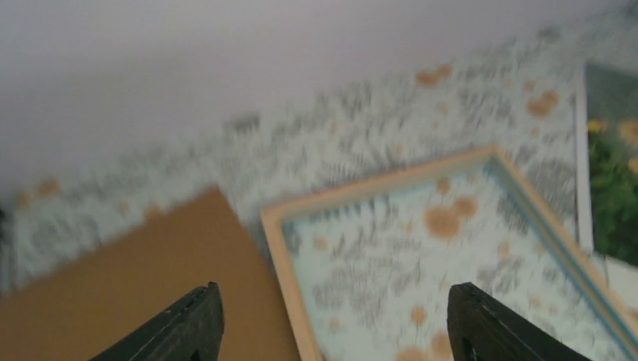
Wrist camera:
Of the two, the surface at (x=226, y=257) and the surface at (x=623, y=53), the farther is the surface at (x=623, y=53).
From the lens, the surface at (x=433, y=219) is about 17.0 in away.
The surface at (x=226, y=257) lies at a distance from the surface at (x=35, y=69) of about 10.6 in.
Along the camera's viewing axis, the surface at (x=35, y=69) is 13.8 in out.
